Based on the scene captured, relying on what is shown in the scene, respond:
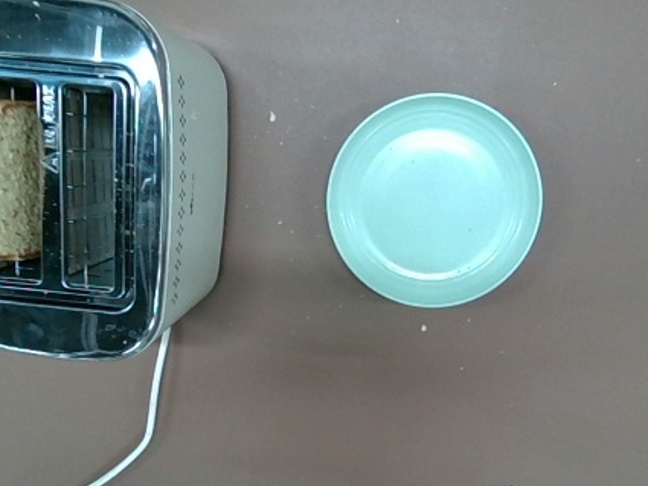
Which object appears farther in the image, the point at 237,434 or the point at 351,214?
the point at 237,434

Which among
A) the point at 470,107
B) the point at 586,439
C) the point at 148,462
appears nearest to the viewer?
the point at 470,107

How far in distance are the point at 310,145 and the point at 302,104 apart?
0.039 m

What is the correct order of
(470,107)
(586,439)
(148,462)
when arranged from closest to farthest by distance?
(470,107)
(586,439)
(148,462)

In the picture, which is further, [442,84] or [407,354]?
[407,354]

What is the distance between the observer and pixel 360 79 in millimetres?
557

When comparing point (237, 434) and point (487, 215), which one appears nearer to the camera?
point (487, 215)

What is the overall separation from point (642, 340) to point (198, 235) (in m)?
0.443

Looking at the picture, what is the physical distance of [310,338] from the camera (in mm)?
602

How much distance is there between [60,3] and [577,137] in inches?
17.23

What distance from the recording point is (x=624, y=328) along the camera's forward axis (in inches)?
22.52

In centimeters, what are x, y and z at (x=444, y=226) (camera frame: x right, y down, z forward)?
(11.6, -1.6, 56.4)

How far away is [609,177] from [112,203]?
44.2 cm

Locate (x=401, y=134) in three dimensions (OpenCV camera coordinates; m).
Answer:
(0.073, -0.100, 0.553)

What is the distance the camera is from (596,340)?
0.577 m

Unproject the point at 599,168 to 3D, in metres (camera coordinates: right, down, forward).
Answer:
(0.261, -0.071, 0.550)

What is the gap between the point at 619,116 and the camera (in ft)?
1.777

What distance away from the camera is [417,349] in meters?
0.594

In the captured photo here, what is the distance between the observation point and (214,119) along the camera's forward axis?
20.12 inches

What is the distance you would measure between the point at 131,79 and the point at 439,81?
0.283m

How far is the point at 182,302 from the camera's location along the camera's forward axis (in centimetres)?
47.4

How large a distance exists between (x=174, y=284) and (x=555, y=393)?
0.398m

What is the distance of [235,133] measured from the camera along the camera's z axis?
0.575 m
